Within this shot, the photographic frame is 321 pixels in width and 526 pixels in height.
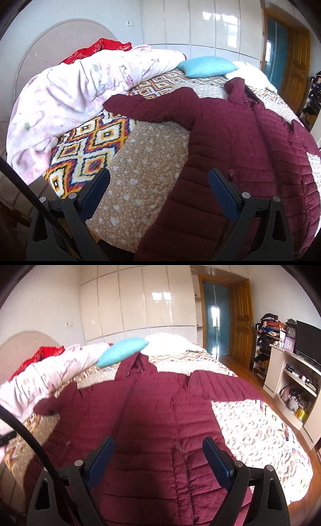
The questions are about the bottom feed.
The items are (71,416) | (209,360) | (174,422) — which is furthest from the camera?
(209,360)

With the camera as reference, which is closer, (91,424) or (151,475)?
(151,475)

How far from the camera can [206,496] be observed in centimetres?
13.8

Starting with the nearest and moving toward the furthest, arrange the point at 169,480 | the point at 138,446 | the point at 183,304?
the point at 169,480 < the point at 138,446 < the point at 183,304

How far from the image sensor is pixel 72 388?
0.43 m

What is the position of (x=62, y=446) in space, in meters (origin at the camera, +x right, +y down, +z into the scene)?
(-0.258, 0.115, 0.242)

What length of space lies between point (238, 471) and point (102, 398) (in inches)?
17.53

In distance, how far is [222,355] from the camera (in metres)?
2.83

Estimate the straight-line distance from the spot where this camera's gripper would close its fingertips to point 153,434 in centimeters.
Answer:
13.4

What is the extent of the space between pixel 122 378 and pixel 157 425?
33.1 cm

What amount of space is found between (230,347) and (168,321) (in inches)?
74.34

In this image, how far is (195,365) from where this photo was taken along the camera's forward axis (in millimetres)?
666

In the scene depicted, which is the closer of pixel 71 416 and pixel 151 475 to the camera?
pixel 151 475

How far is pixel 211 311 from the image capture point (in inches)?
87.52

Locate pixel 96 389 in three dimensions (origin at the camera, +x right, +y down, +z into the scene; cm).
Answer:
(-26.1, -5.6, 47.4)

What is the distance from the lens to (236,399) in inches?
13.29

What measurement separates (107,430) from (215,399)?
12.28 inches

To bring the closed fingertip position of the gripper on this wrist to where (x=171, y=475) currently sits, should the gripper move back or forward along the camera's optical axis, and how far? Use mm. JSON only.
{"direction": "forward", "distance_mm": 52}

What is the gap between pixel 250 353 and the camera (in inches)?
70.56

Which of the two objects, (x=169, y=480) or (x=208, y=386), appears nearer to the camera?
(x=169, y=480)

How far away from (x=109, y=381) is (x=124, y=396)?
173 mm

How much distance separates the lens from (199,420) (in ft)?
0.91

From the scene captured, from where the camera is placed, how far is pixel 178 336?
2.948 feet

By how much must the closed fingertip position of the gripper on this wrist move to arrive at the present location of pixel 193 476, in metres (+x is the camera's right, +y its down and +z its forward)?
(0.057, 0.085, 0.044)

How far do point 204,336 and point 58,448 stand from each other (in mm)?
3067

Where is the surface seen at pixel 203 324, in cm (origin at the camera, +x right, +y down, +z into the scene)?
(100.0, -176.3, 221.5)

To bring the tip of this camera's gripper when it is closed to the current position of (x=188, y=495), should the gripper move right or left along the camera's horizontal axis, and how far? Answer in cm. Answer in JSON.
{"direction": "right", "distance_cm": 4.5}
